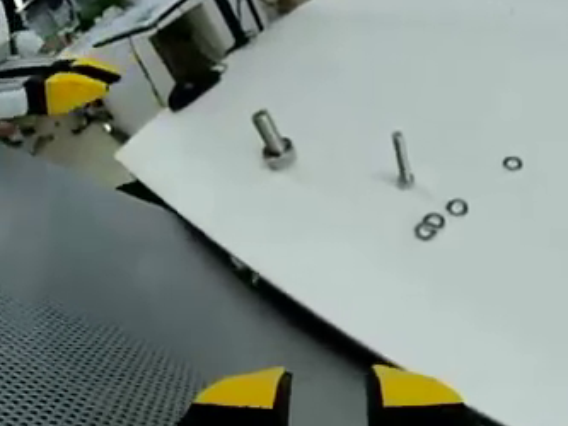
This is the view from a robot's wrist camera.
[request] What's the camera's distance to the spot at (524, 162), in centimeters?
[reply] Around 28.0 cm.
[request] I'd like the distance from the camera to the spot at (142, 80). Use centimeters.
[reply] The depth is 209.7 cm.
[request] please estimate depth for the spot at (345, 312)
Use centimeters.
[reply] 26.5 cm or so.
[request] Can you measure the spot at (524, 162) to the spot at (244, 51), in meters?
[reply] That's roughly 0.590 m.
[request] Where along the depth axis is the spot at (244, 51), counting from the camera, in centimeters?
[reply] Maybe 69.3 cm.
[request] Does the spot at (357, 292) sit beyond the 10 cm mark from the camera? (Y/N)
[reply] Y
